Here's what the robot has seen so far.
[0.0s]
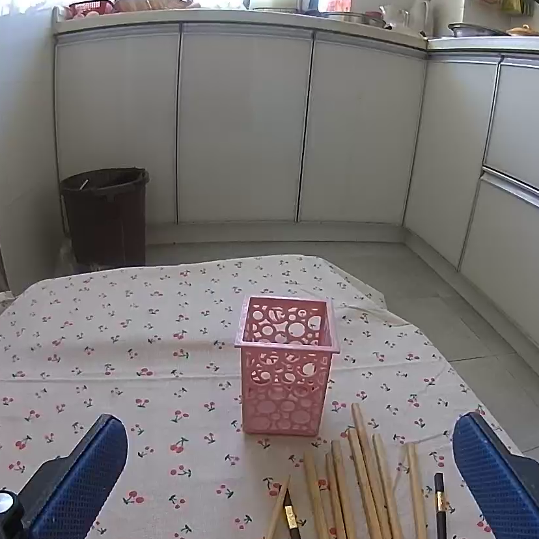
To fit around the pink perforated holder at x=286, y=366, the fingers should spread 69 millimeters.
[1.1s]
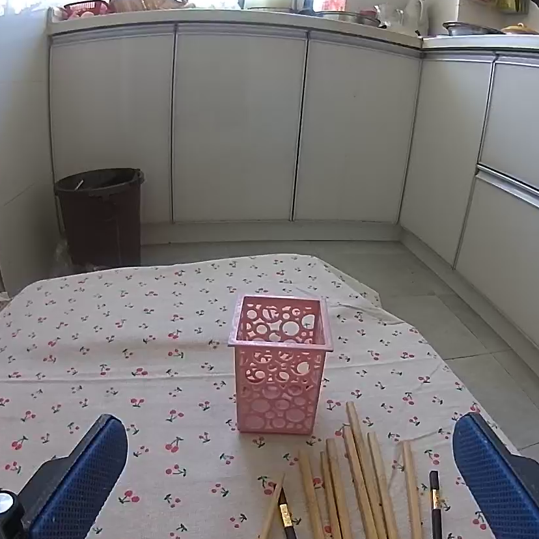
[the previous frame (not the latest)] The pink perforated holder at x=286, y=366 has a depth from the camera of 308 millimeters.
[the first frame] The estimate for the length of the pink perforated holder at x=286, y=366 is 124 millimeters.
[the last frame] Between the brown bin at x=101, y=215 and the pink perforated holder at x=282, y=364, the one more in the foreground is the pink perforated holder.
